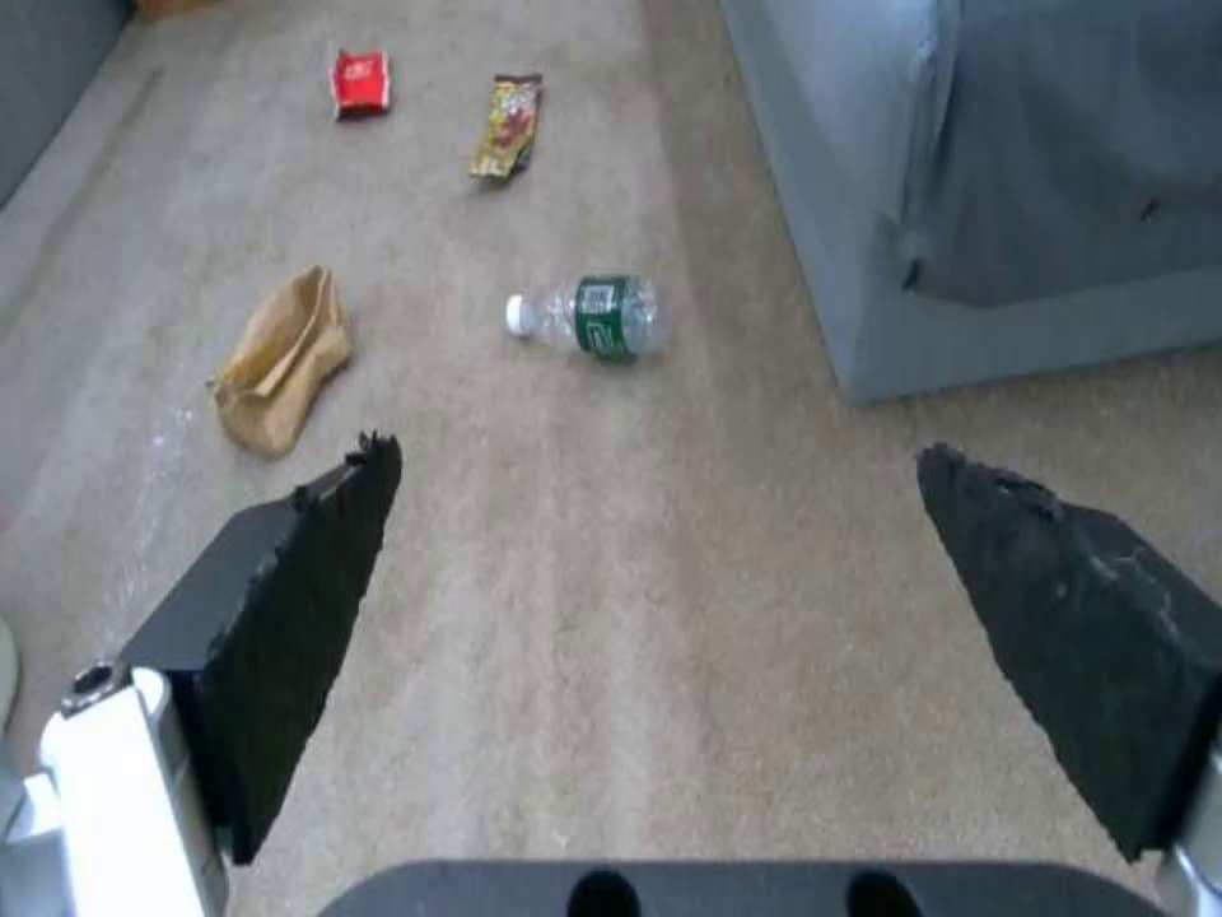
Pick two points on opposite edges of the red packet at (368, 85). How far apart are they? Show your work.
Real span ≈ 9.3 cm
Edges: (331, 85), (390, 85)
Span in the image = 390 - 331 = 59 px
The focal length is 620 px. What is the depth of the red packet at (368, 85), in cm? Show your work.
Distance from the camera = focal length × real span / span in the image = 620 × 9.3 / 59 = 97.7 cm
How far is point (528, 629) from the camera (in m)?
0.528
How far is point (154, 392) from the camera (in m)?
0.757
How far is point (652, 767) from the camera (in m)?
0.460
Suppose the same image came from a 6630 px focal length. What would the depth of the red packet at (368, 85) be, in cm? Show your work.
Distance from the camera = focal length × real span / span in the image = 6630 × 9.3 / 59 = 1045.1 cm
